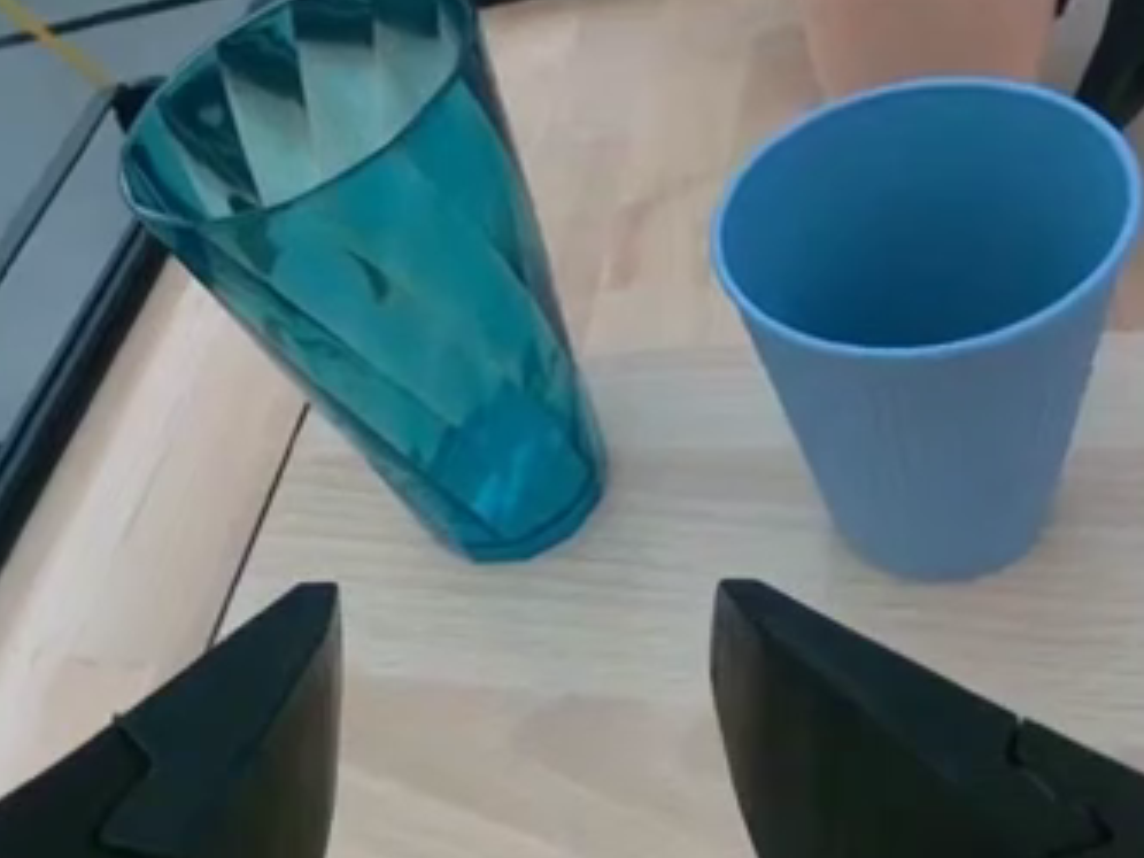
For the teal tumbler located at (456, 384), the width is 7.4 cm.
Judging from the image, the teal tumbler located at (456, 384) is about 14.5 cm long.
